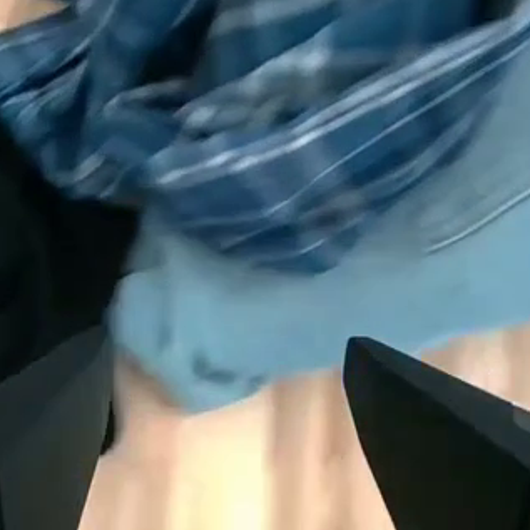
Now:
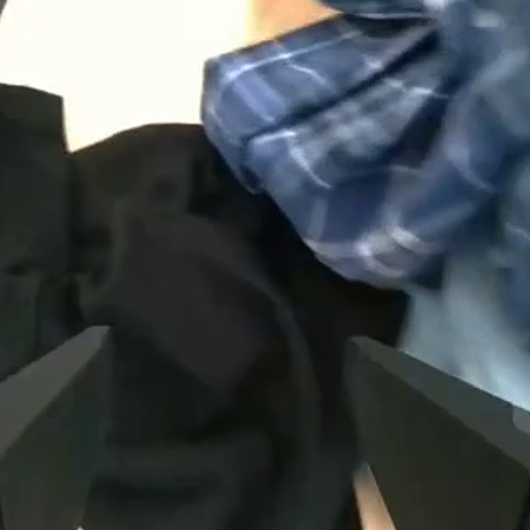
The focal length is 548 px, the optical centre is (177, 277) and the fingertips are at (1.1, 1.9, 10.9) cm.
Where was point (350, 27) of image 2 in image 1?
[65, 21]
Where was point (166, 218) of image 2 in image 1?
out of view
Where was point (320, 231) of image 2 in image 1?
[52, 166]
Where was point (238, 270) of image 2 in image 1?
[2, 201]
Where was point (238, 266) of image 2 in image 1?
[3, 199]
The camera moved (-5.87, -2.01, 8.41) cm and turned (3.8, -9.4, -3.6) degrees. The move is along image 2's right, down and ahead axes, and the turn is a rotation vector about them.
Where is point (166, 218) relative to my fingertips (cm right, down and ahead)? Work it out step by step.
Match in image 1: out of view, so can't triangulate
Estimated depth ≈ 19.5 cm
Right of the camera = (x − centre x) × depth / focal length = (166 − 177) × 19.5 / 548 = -0.4 cm
Down from the camera = (y − centre y) × depth / focal length = (218 − 277) × 19.5 / 548 = -2.1 cm
Offset = (right, down, depth) − fingertips = (-0.4, -2.1, 19.5) − (1.1, 1.9, 10.9) = (-1.5, -4.0, 8.6) cm
Between the fingers? no
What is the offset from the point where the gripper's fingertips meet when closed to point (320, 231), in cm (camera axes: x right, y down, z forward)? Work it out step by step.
Match in image 1: (52, 166)
Lens distortion: small
With the camera's turn undone = (52, 166) rotated by (-3.8, 9.4, 3.6) degrees = (151, 201)
Parallax in x = 151 − 320 = -169 px
Pixels from centre = 151 − 177 = -26 px
Depth = (focal length × move right − pixels from centre × move ahead) / parallax = (548 × (-5.87) − (-26) × 8.41) / (-169) = (-3216.76 − (-218.66)) / (-169) = -2998.1 / (-169) = 17.7 cm
Right of the camera = (x − centre x) × depth / focal length = (320 − 177) × 17.7 / 548 = 4.6 cm
Down from the camera = (y − centre y) × depth / focal length = (231 − 277) × 17.7 / 548 = -1.5 cm
Offset = (right, down, depth) − fingertips = (4.6, -1.5, 17.7) − (1.1, 1.9, 10.9) = (3.5, -3.4, 6.8) cm
Between the fingers? no
